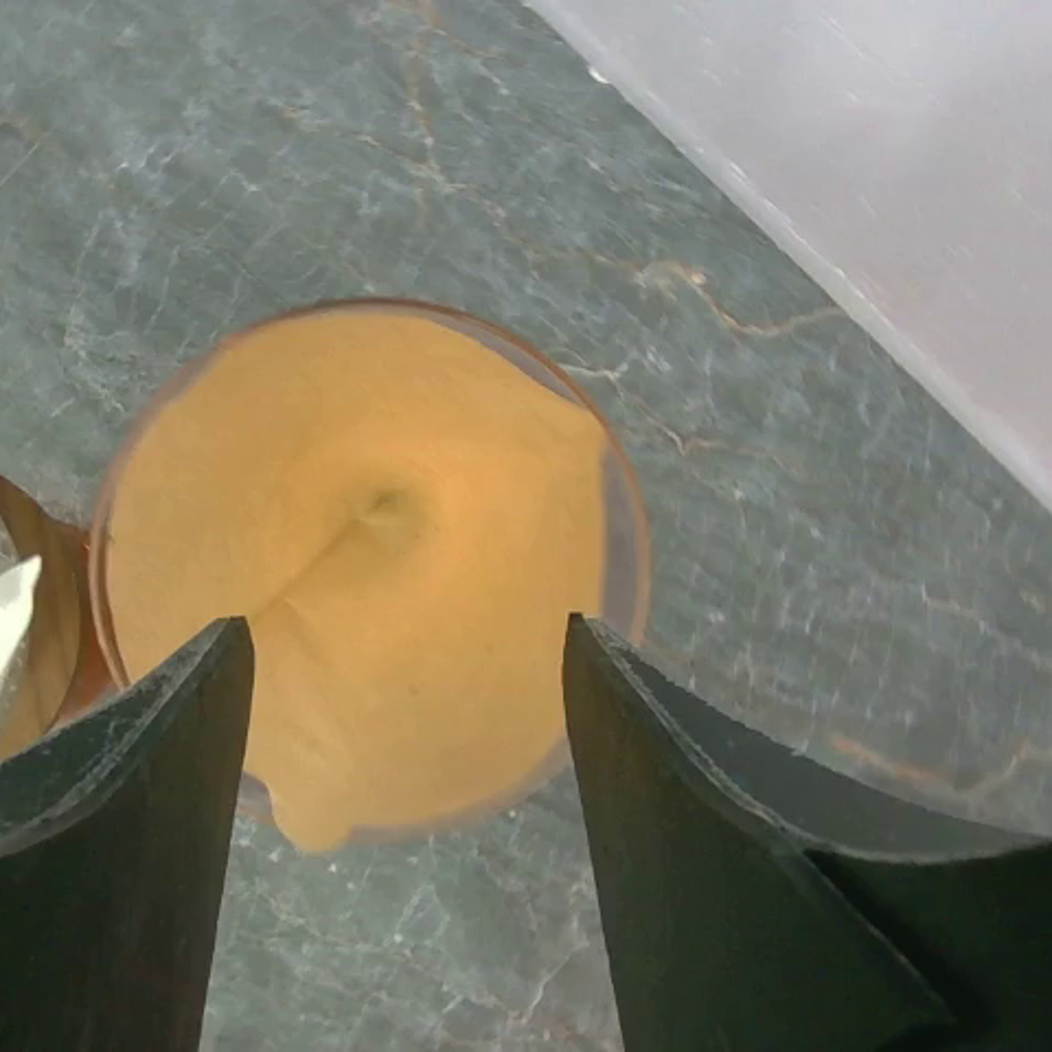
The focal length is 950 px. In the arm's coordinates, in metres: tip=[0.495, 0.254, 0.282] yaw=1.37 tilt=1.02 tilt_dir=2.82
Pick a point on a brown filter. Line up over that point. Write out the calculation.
Brown filter: pixel (270, 465)
Going straight down, the gripper lands at: (297, 641)
Error right in the image ≈ -0.019 m
Error up in the image ≈ 0.037 m
Image right, in the arm's axes = (cos(yaw), sin(yaw)) = (cos(1.37), sin(1.37)) = (0.199, 0.980)
Image up, in the arm's axes = (-sin(yaw), cos(yaw)) = (-0.980, 0.199)
Move = error right × image right + error up × image up = -0.019 × (0.199, 0.980) + 0.037 × (-0.980, 0.199) = (-0.040, -0.011) m
New position = tip + move = (0.495, 0.254) + (-0.040, -0.011) = (0.455, 0.243) m
Distance to move = √((-0.040)² + (-0.011)²) = 0.041 m
Lined up before moving (within 0.02 m)? 0.041 ≥ 0.02, so no
